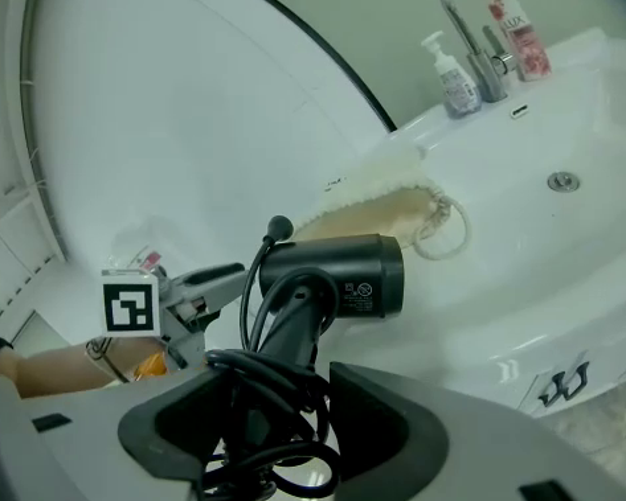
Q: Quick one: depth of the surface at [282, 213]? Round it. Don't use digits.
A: Sixty-seven centimetres
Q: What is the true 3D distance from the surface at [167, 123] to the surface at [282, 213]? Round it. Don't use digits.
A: Fifty-one centimetres
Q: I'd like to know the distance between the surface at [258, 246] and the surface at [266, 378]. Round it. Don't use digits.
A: Seventy-five centimetres
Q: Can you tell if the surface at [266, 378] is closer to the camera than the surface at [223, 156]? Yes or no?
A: Yes
